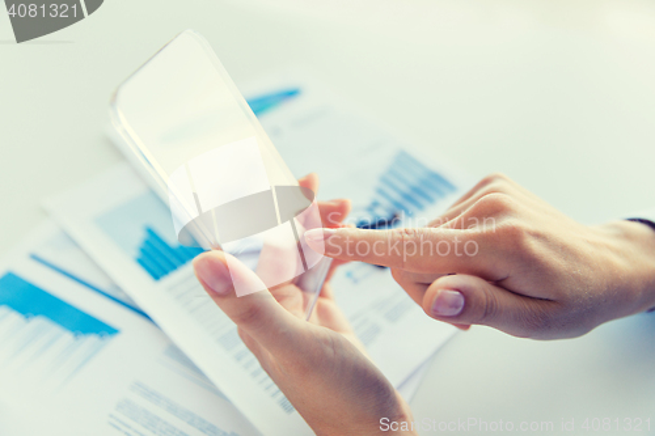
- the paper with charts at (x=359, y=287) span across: 8.0 inches
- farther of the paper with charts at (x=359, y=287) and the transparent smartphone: the paper with charts
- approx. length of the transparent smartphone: 5.2 inches
